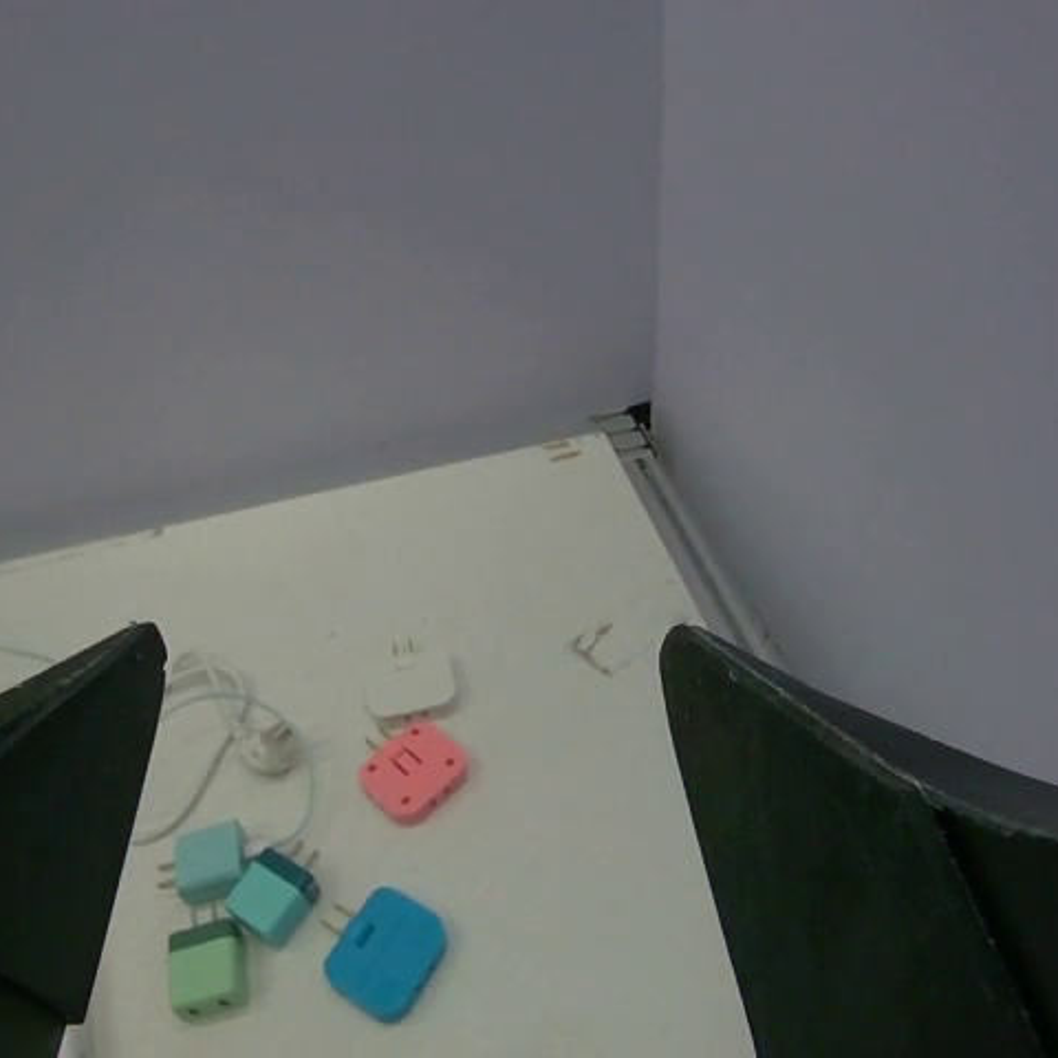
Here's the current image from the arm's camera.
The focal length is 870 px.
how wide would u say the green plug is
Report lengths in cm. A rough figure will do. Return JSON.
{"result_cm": 5}

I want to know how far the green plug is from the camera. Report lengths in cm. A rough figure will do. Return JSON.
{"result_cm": 50}

